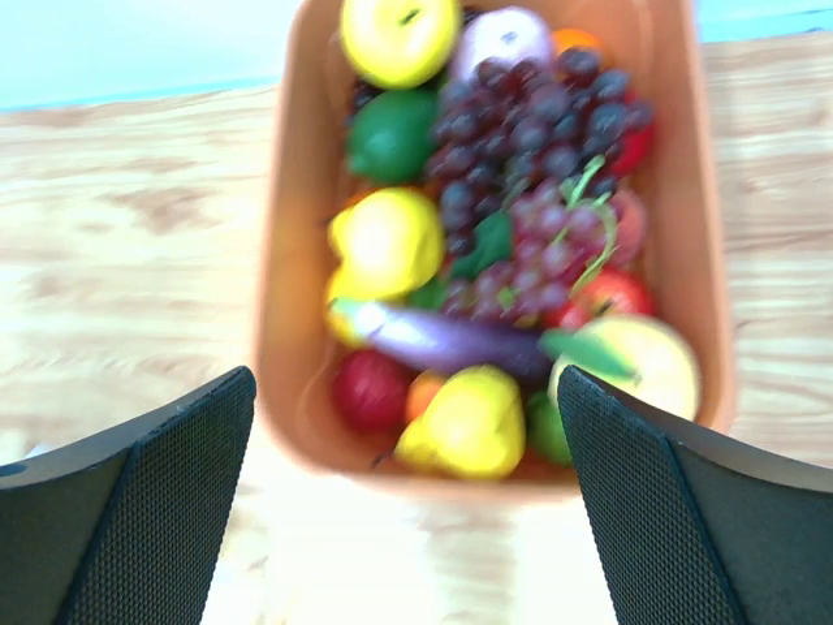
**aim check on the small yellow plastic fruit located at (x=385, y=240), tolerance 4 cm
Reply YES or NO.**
NO

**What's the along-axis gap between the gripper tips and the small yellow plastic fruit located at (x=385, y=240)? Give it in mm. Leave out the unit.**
159

